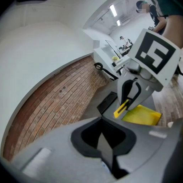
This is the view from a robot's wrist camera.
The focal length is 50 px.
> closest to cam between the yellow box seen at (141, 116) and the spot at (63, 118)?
the yellow box seen at (141, 116)
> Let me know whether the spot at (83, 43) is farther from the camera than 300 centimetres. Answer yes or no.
no
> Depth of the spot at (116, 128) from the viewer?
6.5 centimetres
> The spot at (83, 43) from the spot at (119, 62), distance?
116.3 centimetres
